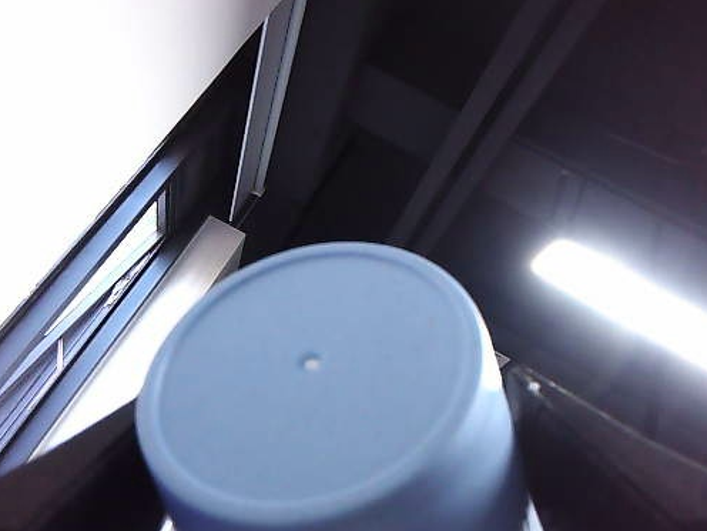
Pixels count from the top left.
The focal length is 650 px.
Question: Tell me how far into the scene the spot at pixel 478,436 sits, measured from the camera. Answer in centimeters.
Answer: 9.0 centimeters

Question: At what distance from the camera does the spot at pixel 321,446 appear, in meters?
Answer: 0.089 meters

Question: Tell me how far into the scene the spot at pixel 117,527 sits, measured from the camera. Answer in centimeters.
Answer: 10.1 centimeters

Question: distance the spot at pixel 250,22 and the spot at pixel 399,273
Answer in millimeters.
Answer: 1858 millimeters

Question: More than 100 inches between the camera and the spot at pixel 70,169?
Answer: no

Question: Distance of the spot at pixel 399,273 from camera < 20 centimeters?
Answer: yes

